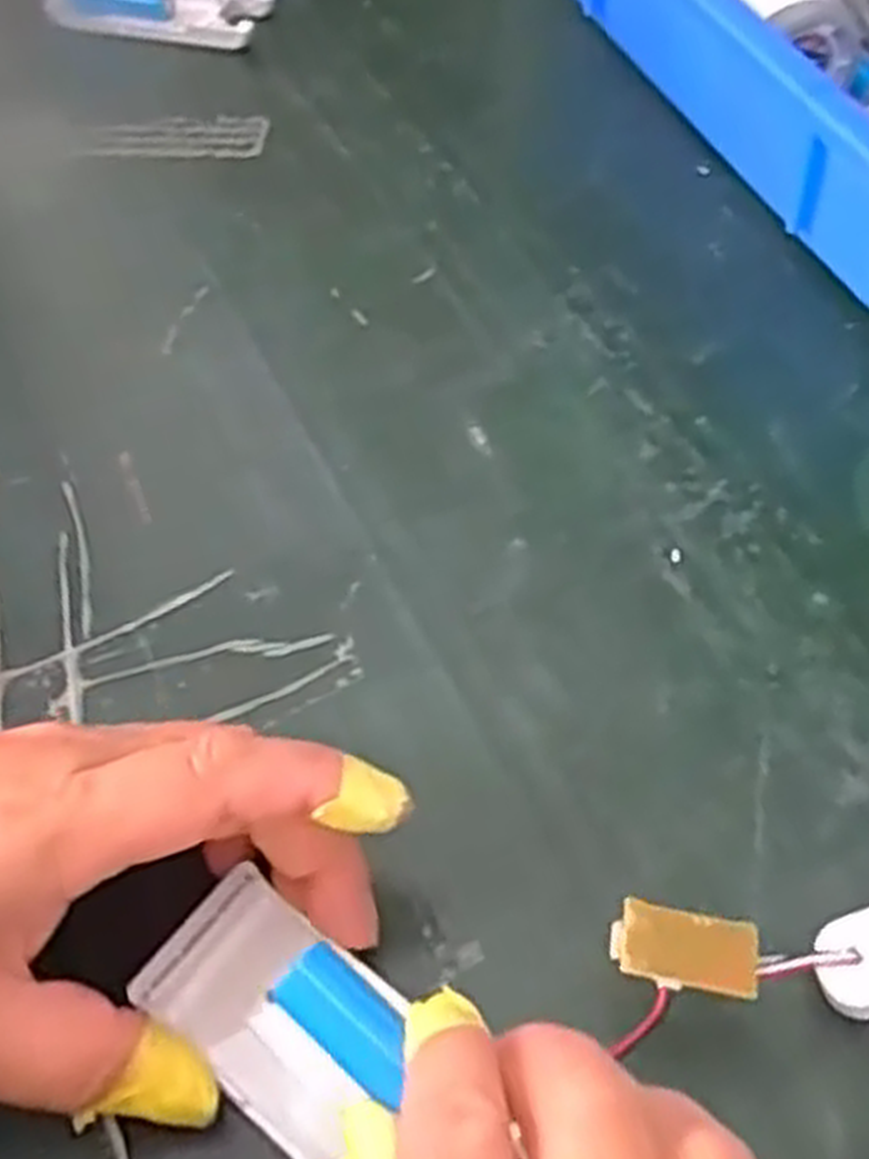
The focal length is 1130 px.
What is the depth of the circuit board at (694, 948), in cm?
24.6
